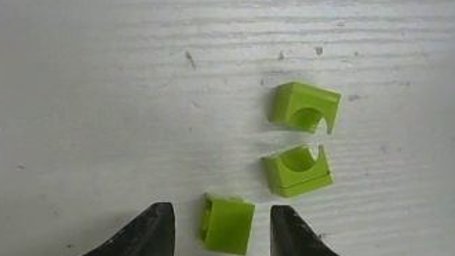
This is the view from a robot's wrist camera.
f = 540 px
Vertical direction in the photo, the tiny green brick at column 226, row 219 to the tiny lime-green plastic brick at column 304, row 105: up.
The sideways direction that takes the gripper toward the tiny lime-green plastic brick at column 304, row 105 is right.
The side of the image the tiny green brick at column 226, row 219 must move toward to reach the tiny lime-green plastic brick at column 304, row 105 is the right.
